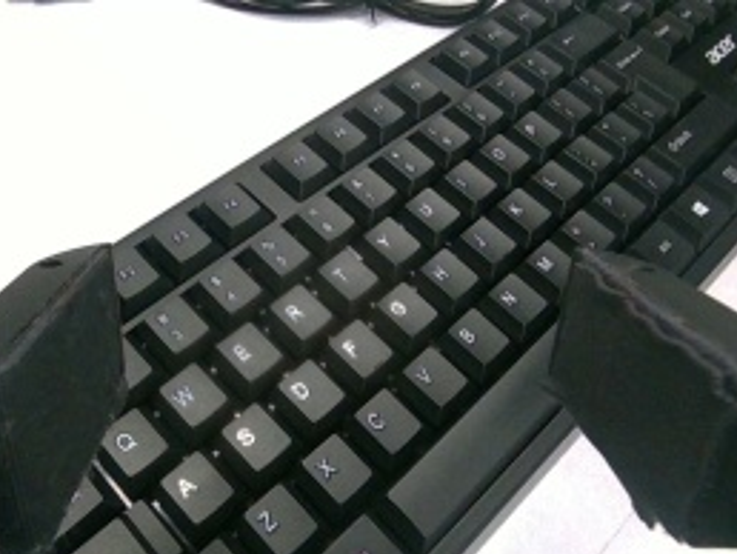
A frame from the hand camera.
- A helper must lay a rope straight from the camera to one object. Which requires the longest rope, the acer logo or the space bar? Return JSON.
- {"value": "the acer logo"}
- Two claims: the space bar is to the left of the acer logo, or the space bar is to the right of the acer logo, from the camera's view. Which direction appears in the false claim: left or right? Return JSON.
- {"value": "right"}
- In a list sorted by decreasing x-coordinate, would an object exactly at the image centre come before or after the acer logo? Return JSON.
- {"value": "after"}
- If the acer logo is ranked as more distant from the camera than the space bar, is that ranking correct or wrong? Return JSON.
- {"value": "correct"}
